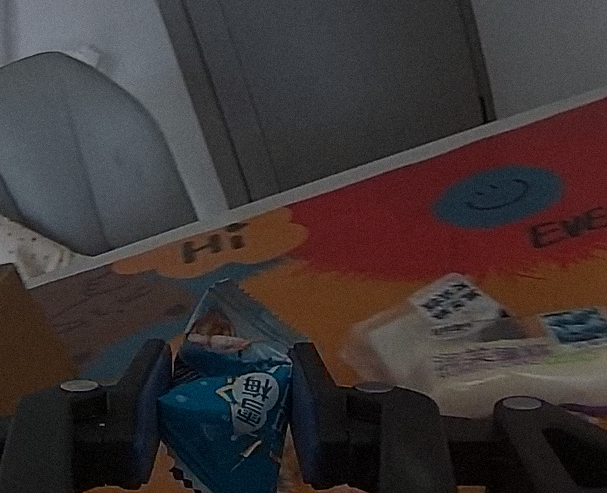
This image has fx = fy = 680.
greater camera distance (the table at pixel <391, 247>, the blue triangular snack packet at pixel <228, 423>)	the table
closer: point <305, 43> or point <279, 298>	point <279, 298>
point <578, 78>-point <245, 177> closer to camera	point <578, 78>
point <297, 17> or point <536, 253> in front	point <536, 253>
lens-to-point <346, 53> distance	1.90 meters
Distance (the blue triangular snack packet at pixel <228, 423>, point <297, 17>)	1.84 meters
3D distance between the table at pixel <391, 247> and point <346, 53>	1.55 meters
